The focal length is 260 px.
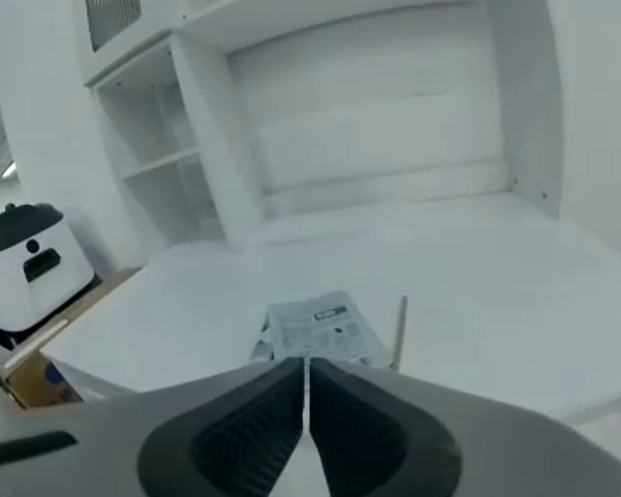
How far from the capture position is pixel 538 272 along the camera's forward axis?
0.298 metres

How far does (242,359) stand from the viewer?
288 mm

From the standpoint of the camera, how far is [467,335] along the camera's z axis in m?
0.248

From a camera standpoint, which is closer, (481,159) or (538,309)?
(538,309)

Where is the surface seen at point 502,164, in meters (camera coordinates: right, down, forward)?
(0.507, -0.214, 0.571)

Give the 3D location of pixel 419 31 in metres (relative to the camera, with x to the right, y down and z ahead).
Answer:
(0.272, -0.527, 0.484)

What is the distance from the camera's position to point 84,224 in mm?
1014

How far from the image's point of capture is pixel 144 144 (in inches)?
24.53

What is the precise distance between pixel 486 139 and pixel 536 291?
47.8 centimetres

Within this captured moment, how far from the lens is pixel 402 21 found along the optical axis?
1.578ft

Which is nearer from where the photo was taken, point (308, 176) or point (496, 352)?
point (496, 352)

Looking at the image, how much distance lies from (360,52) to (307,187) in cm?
38.7

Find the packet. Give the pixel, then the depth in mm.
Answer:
(319,327), 309 mm

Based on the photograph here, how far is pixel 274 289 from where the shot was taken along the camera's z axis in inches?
16.37

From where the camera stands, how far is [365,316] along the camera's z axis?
0.314 meters

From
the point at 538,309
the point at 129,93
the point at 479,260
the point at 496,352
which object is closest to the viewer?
the point at 496,352

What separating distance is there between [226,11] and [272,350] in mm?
584

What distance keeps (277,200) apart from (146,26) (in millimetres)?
548
